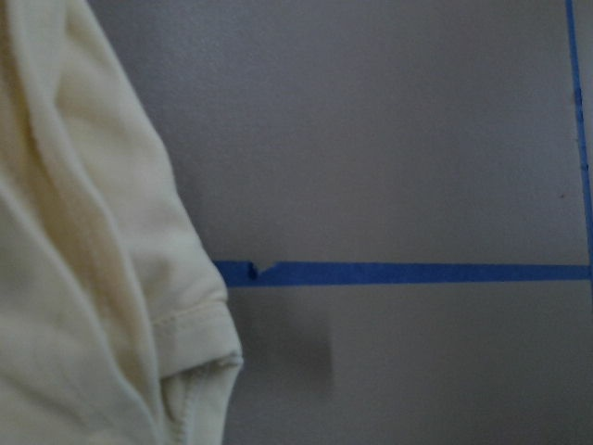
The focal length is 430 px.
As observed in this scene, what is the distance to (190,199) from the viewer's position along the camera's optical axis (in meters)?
0.154

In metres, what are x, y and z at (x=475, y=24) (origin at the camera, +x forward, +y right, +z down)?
(0.259, 0.108, -0.119)

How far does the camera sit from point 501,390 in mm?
234

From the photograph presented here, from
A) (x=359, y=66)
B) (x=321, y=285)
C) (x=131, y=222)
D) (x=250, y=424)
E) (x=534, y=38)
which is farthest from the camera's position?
(x=534, y=38)

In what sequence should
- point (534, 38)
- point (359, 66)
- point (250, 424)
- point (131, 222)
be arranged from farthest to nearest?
point (534, 38) > point (359, 66) > point (250, 424) > point (131, 222)

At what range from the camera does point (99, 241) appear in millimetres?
126

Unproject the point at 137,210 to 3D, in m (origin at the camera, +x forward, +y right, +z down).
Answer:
(0.134, -0.050, -0.003)

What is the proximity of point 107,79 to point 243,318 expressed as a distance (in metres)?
0.094

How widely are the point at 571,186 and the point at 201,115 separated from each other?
26.7cm

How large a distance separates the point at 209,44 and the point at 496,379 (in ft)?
0.722

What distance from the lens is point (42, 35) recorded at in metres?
0.125

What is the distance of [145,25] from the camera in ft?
0.500

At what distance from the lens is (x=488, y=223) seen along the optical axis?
24.4 cm

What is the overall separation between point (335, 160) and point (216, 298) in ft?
0.276

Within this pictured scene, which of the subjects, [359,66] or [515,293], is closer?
[359,66]

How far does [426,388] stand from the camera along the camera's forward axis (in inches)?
8.08

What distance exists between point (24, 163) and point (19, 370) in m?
0.057

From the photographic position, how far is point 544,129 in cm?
28.9

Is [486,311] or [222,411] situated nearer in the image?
[222,411]

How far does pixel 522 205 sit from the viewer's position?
264mm

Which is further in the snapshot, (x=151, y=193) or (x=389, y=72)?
(x=389, y=72)

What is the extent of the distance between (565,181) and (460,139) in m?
0.112

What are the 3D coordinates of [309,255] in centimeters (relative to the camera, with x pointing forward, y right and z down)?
(17.9, 0.5, 1.4)
